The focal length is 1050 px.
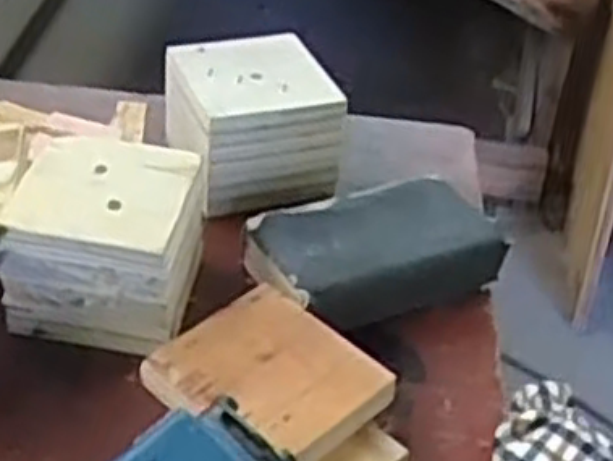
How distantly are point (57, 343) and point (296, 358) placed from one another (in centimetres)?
13.1

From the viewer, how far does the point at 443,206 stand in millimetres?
629

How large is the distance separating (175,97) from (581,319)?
1027 millimetres

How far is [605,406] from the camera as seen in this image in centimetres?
158.8

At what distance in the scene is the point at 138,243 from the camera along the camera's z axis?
511 mm

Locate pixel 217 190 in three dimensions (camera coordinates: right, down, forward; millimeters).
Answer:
(-54, -25, 636)

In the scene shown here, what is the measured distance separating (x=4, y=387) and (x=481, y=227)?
0.915 feet

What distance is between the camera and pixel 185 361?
511 millimetres

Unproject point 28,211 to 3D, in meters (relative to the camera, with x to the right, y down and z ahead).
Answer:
(-0.139, -0.010, 0.521)

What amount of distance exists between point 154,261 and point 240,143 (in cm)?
13.3

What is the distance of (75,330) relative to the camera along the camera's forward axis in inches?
21.69

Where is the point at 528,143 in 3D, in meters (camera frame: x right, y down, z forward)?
(0.343, -0.137, 1.646)

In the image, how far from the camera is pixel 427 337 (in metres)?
0.58

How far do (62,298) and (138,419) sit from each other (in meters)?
0.07

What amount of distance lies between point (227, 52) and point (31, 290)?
0.21 metres

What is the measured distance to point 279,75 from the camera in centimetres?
64.9

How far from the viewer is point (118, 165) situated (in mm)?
554

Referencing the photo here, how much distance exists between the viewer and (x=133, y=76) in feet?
9.04
